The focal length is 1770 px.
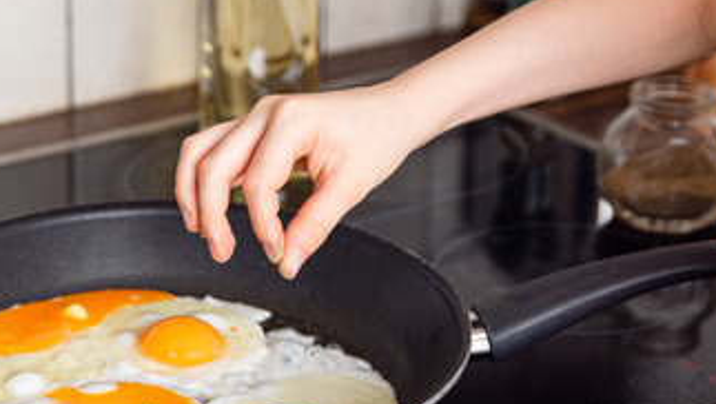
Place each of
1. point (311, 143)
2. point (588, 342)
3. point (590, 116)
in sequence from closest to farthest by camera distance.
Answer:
point (311, 143)
point (588, 342)
point (590, 116)

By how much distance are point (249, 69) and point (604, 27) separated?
0.40m

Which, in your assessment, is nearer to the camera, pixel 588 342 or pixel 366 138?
pixel 366 138

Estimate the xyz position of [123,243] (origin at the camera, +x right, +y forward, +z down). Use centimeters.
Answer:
(-16, 123, 3)

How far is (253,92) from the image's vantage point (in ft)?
4.80

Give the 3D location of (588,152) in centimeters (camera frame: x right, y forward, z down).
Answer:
(19, 149, -4)

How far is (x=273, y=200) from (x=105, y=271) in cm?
31

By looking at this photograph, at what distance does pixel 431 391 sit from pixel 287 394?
9cm

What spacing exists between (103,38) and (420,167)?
0.97 ft

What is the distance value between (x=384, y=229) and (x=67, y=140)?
0.29 meters

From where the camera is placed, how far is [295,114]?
978mm

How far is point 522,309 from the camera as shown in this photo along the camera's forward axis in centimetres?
103

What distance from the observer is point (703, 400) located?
3.67ft

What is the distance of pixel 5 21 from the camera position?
1454 millimetres

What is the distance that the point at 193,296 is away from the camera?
123cm

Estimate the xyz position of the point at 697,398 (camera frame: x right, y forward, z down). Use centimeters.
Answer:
(21, 112, 12)

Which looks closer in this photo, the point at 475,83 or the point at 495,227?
the point at 475,83

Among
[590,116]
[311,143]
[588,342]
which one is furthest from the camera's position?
[590,116]

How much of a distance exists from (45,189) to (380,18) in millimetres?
433

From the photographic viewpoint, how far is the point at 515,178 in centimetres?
145

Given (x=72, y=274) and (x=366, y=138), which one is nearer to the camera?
(x=366, y=138)

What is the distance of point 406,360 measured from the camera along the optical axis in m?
1.13

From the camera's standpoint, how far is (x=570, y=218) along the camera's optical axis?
1.38 metres
